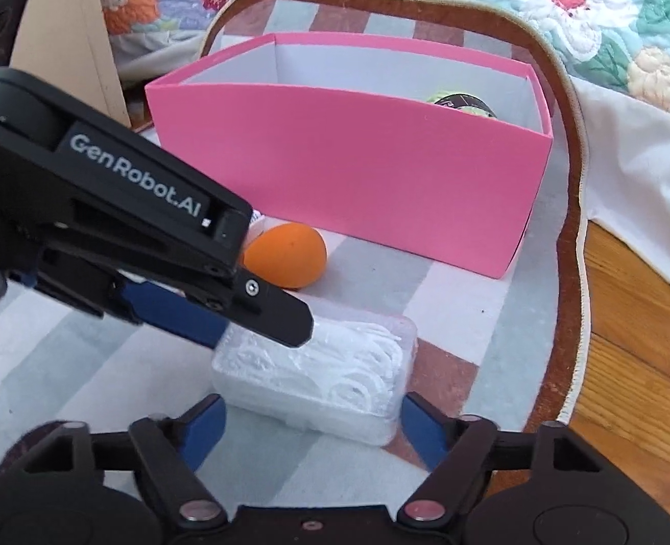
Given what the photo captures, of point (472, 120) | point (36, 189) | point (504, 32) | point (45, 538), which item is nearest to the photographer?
point (45, 538)

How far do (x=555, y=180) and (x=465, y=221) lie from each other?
20.3 centimetres

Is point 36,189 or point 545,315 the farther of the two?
point 545,315

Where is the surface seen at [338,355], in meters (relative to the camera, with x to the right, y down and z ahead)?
(0.002, 0.038, 0.173)

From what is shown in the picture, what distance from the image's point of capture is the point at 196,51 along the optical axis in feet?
1.598

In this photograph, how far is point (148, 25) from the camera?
443 millimetres

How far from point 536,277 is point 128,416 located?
28.2 cm

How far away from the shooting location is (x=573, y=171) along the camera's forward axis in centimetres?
34.1

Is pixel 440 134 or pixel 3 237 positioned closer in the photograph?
pixel 3 237

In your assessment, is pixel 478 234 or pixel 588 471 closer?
pixel 588 471

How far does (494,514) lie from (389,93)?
40.9 cm

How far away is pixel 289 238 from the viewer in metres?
0.222

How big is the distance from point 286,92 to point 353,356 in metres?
0.158

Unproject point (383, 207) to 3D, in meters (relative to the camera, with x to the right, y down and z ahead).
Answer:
(0.032, -0.043, 0.247)

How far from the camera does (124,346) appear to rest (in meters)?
0.206

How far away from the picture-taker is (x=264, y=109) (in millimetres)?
227

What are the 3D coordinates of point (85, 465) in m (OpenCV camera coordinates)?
(-0.052, 0.039, 0.059)

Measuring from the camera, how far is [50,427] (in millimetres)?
162

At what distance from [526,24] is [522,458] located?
0.387 m

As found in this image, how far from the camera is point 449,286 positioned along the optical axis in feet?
0.798

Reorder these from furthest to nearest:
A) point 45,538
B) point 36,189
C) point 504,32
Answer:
point 504,32
point 36,189
point 45,538

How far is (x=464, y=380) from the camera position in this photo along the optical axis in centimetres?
19.4

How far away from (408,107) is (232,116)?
0.120 meters
